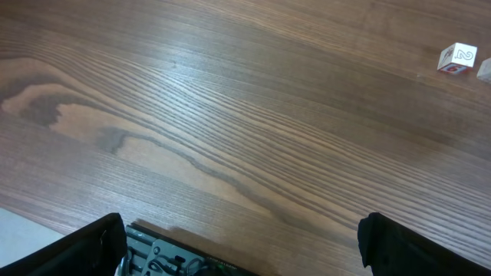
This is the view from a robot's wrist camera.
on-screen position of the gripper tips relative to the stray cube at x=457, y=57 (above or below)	Below
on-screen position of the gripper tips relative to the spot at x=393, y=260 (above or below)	Above
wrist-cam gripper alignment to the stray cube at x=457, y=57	Right by 295 mm, up by 23 mm
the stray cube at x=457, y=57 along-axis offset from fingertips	288 mm
